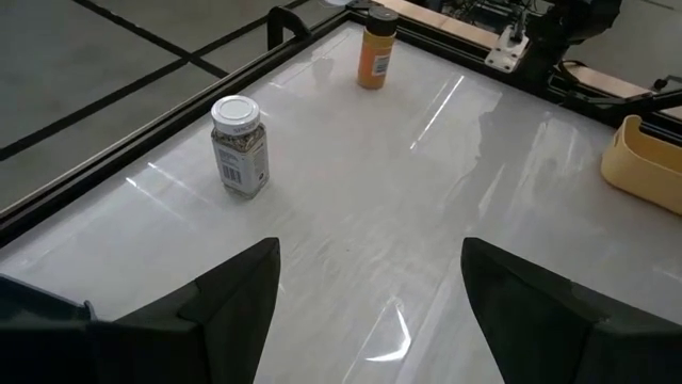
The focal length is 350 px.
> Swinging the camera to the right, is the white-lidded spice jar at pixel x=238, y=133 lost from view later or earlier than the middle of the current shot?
Earlier.
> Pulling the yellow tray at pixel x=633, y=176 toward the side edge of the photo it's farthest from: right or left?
Left.
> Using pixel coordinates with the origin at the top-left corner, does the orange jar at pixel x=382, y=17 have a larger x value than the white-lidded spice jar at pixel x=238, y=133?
Yes.
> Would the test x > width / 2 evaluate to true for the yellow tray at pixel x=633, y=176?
Yes.
